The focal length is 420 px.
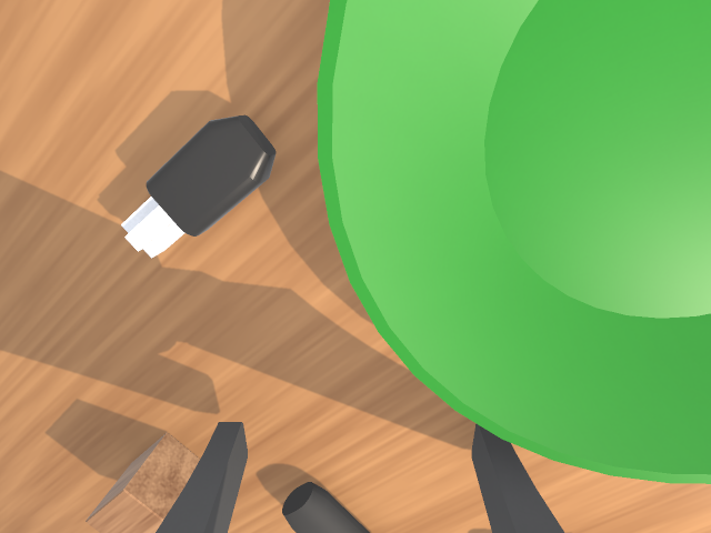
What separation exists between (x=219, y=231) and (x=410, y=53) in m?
0.069

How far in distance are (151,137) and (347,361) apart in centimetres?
8.4

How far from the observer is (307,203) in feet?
0.372

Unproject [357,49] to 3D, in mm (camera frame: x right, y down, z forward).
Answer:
(0, -41, 79)

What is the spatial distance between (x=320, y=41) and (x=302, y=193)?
36 millimetres

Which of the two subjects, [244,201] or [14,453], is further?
[14,453]

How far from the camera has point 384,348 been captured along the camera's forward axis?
127mm

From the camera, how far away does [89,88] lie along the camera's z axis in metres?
0.110

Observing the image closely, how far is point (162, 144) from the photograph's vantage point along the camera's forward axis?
113 mm

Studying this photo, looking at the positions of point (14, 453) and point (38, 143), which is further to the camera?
point (14, 453)

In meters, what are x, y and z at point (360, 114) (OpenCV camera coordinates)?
(0.001, -0.030, 0.085)

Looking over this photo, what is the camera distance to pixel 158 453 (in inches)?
5.68

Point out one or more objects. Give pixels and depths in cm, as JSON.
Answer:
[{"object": "plug", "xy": [201, 183], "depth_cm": 10.2}, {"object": "cube", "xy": [146, 490], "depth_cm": 13.4}]

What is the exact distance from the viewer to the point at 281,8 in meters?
0.097

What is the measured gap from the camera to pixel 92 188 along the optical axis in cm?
12.1

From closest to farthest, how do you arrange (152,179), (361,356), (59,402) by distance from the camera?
(152,179)
(361,356)
(59,402)

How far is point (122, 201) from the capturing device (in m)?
0.121

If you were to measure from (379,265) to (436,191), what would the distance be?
0.022 m
